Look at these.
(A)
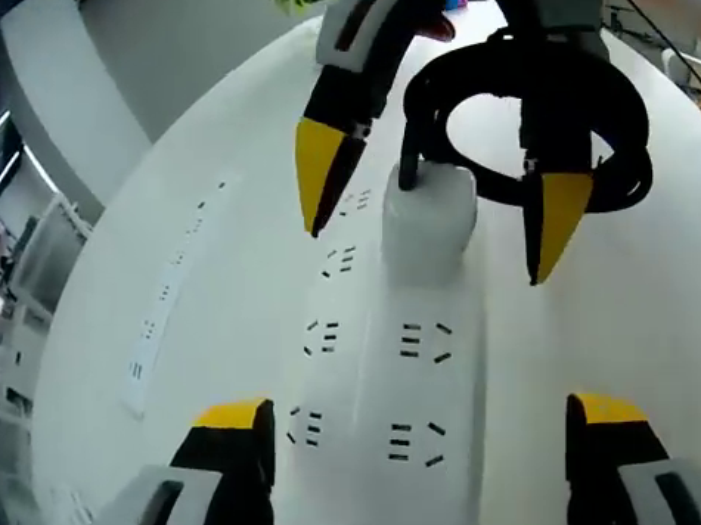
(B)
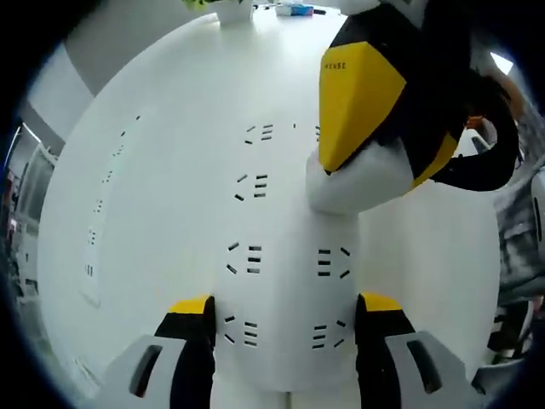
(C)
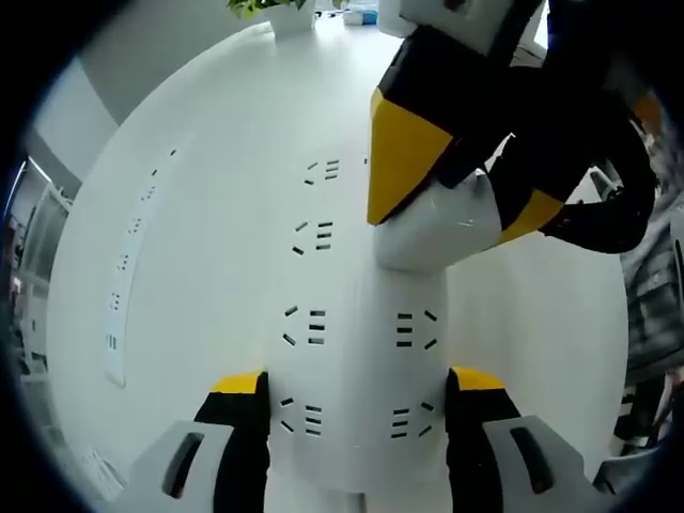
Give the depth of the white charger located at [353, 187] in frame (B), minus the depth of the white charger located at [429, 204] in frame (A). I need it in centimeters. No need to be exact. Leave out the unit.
-4
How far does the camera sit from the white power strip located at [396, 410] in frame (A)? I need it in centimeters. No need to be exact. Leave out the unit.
12
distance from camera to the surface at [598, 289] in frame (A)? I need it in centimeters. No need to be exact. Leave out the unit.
13
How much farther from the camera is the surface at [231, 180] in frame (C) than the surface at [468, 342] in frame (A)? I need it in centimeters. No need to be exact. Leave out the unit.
4
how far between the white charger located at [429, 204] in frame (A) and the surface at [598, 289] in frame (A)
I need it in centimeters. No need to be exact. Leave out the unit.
12
